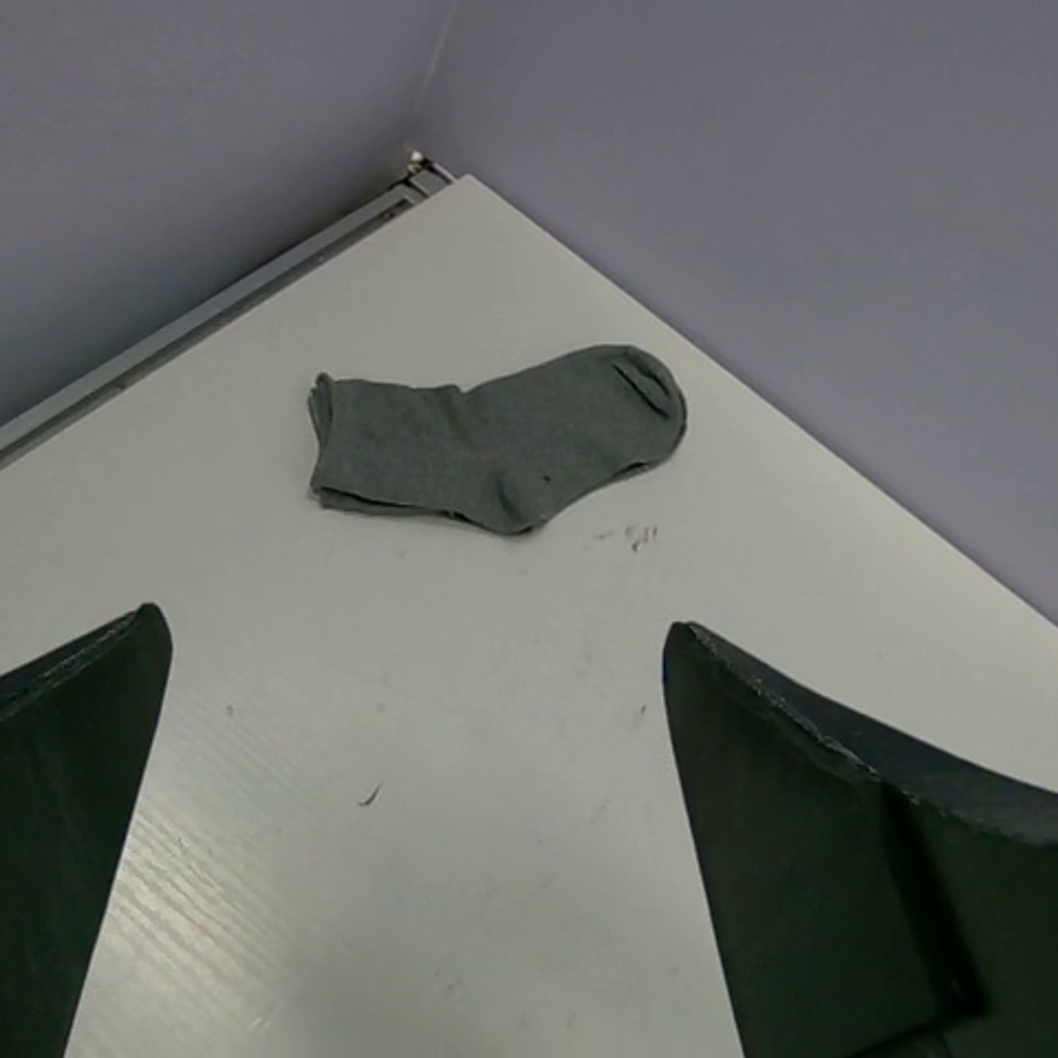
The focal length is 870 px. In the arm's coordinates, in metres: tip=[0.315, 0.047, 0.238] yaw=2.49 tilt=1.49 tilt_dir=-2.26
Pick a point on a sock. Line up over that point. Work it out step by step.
Sock: at (503, 452)
Where the gripper would land: (228, 897)
Error right in the image ≈ 0.110 m
Error up in the image ≈ 0.232 m
Image right, in the arm's axes = (cos(yaw), sin(yaw)) = (cos(2.49), sin(2.49)) = (-0.795, 0.606)
Image up, in the arm's axes = (-sin(yaw), cos(yaw)) = (-0.606, -0.795)
Move = error right × image right + error up × image up = 0.110 × (-0.795, 0.606) + 0.232 × (-0.606, -0.795) = (-0.228, -0.118) m
Target = tip + move = (0.315, 0.047) + (-0.228, -0.118) = (0.087, -0.071) m
Distance to move = √((-0.228)² + (-0.118)²) = 0.257 m
Lined up to begin with (within 0.02 m)? 0.257 ≥ 0.02, so no
